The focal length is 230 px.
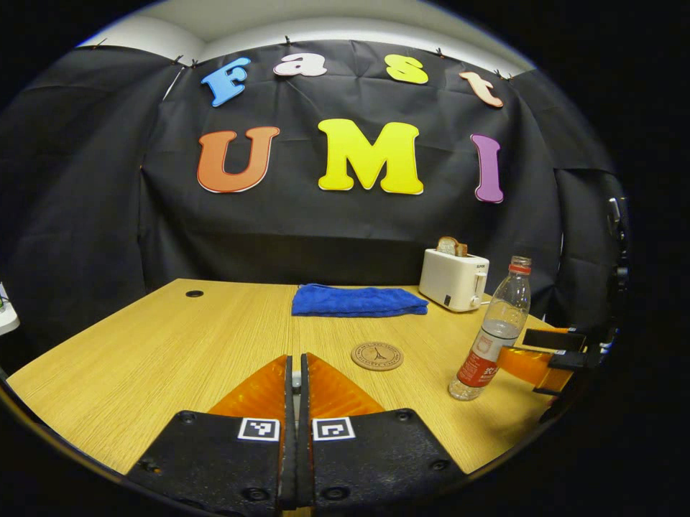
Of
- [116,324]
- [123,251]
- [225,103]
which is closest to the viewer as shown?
[116,324]

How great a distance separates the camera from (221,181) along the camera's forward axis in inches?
25.55

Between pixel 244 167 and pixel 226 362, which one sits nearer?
pixel 226 362

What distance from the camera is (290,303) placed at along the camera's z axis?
55.5 centimetres

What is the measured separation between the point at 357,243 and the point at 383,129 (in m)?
0.460

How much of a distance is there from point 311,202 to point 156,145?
713 millimetres

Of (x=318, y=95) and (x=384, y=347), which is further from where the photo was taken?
(x=318, y=95)

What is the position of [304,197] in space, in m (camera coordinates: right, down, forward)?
(-0.121, -0.218, 0.678)

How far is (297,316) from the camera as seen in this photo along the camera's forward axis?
1.581 feet

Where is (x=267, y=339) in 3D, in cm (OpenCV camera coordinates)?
(-13.5, 16.6, 36.7)

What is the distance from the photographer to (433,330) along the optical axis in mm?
443

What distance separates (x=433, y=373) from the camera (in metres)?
0.296

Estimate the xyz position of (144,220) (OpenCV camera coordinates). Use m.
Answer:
(-0.740, -0.170, 0.595)

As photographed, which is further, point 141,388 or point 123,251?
point 123,251

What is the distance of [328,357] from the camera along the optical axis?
1.092 ft

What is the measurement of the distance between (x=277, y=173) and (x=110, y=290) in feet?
2.512

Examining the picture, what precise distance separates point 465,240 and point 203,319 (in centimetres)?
82.2

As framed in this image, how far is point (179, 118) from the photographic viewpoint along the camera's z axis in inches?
22.65

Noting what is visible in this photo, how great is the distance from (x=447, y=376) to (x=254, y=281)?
641mm

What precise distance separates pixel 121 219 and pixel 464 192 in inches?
48.03

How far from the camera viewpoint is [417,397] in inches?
9.43

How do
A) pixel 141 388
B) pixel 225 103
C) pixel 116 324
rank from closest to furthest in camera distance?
pixel 141 388 < pixel 116 324 < pixel 225 103

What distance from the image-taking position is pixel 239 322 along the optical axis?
41.2 centimetres
